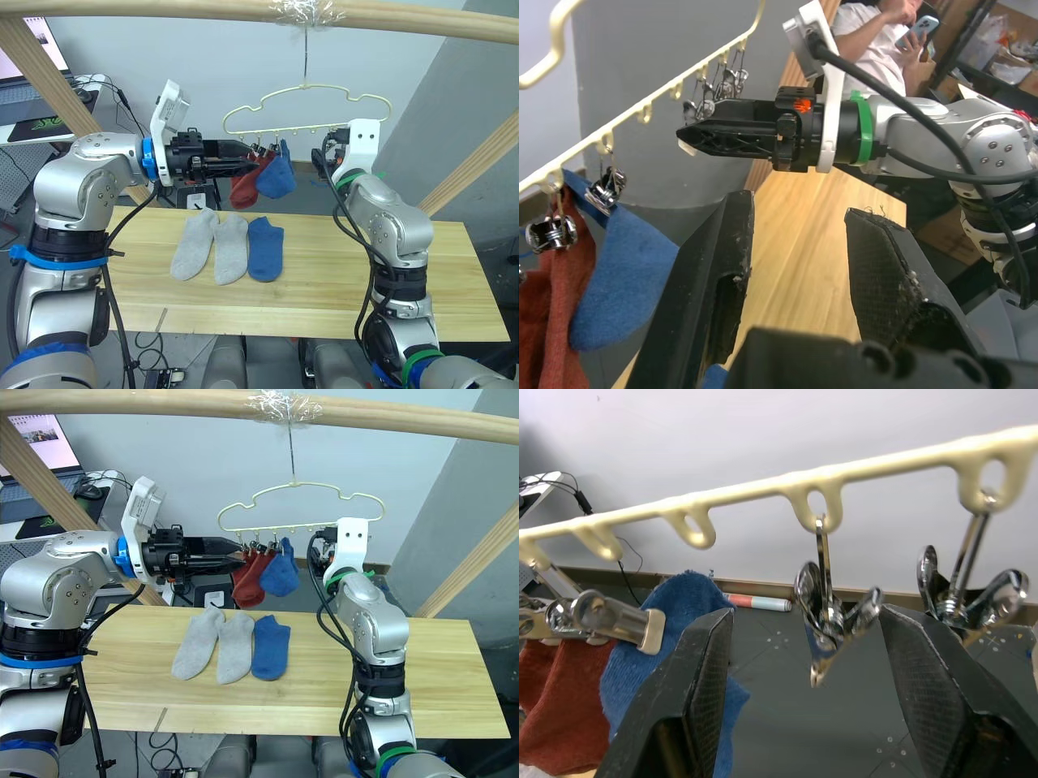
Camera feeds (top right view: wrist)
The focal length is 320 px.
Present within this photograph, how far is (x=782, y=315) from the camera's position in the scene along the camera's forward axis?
406 mm

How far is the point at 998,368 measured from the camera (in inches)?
1.90

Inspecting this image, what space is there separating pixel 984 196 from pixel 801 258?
0.928ft

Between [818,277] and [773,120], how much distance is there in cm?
29.3

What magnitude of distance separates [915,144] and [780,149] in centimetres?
9.5

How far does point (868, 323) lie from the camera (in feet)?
0.260

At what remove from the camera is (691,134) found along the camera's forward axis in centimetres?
21.9

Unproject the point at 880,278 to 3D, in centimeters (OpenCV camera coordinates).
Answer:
(2.4, 1.9, 7.4)

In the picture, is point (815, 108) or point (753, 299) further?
point (753, 299)

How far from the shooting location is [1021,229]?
9.66 inches

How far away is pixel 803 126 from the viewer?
0.216 metres

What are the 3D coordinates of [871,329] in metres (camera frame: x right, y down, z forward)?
(0.023, 0.032, 0.077)

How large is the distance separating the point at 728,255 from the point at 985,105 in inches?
9.28

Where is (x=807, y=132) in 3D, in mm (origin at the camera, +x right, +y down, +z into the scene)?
(20, -43, 218)

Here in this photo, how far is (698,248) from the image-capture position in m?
0.070

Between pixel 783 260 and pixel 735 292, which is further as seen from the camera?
pixel 783 260

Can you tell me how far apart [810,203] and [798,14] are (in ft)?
1.316

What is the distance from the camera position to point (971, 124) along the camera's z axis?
20.9 cm

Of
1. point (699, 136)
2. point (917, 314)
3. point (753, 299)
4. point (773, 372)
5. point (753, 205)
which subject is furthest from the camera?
point (753, 299)

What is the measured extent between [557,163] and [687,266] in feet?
0.306

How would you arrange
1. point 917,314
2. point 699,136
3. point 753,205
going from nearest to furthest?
1. point 917,314
2. point 753,205
3. point 699,136

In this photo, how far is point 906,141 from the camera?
227 millimetres

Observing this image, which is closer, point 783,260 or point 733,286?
point 733,286
